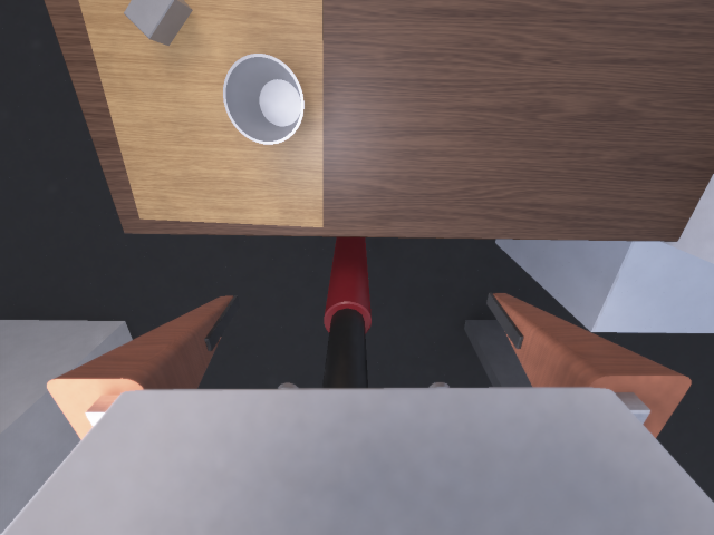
### Tell me how far into the scene pixel 70,434 sits, measured from the camera. Answer in inches. Just the number.
54.4

### Is the cup near 263,98 set back farther from the camera than pixel 59,201? True or false?
false

### How much farther than the block near 158,18 is pixel 251,346 from the camera? Answer in inches. Just the number.
56.7

### Which has the larger depth value, pixel 607,165 or pixel 553,254?
pixel 553,254

### From where this photo was taken, how far away is pixel 507,234? Answer in inches. Just the number.
20.4

### What is the distance between the camera and pixel 454,186? Answer in inches. Just the number.
19.0

### Measure how far pixel 507,234 and pixel 607,165 are from each other. Answer in inches. Just the number.
6.7

